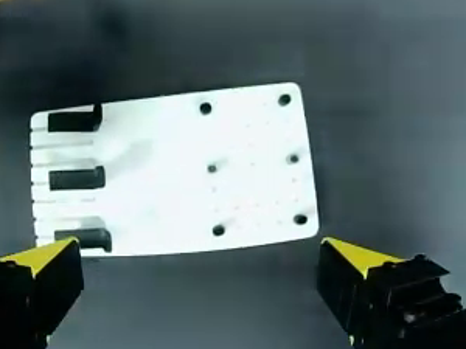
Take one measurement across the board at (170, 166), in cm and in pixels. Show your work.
Physical size ≈ 15.8 cm
Opposite edges: (162, 97), (180, 253)
Size in pixels = √((180 - 162)² + (253 - 97)²) = 157 px
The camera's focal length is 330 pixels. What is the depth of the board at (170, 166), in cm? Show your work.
Distance from the camera = focal length · physical size / size in pixels = 330 · 15.8 / 157 = 33.2 cm
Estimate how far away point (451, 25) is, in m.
0.356
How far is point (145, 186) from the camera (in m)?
0.319
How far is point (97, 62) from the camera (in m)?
0.353
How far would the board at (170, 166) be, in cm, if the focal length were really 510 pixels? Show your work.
Distance from the camera = focal length · physical size / size in pixels = 510 · 15.8 / 157 = 51.3 cm
